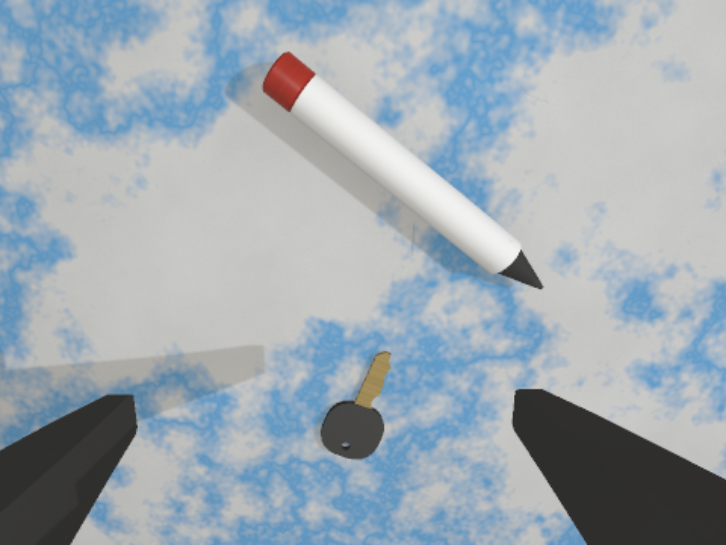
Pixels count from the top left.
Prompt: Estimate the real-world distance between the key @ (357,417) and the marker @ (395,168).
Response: Around 11.0 cm.

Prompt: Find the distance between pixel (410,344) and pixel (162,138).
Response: Around 13.4 cm.

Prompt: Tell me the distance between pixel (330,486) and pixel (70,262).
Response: Around 15.6 cm.

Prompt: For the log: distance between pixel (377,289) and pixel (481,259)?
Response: Around 4.3 cm.

